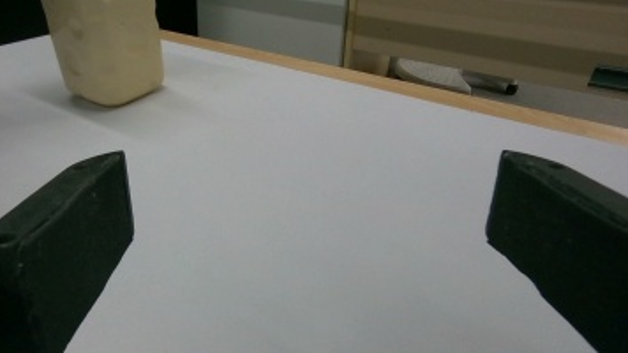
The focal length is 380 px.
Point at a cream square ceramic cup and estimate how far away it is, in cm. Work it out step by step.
Location: (99, 9)
Edges: (54, 48), (159, 32)
Size in the image = sqrt((159 - 54)**2 + (48 - 32)**2) = 106 px
True size ~ 9.8 cm
Distance = focal length * true size / size in the image = 380 * 9.8 / 106 = 35.1 cm
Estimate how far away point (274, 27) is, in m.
1.646
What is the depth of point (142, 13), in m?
0.360
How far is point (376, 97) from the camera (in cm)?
40.6
